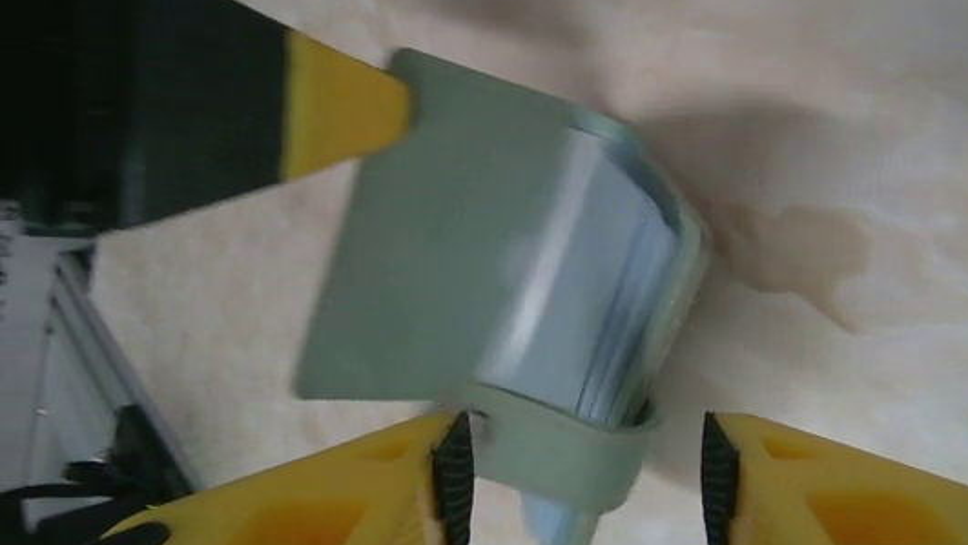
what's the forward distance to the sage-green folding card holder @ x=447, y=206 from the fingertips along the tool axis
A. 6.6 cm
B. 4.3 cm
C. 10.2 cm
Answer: C.
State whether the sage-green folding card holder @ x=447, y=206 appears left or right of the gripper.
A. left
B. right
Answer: A.
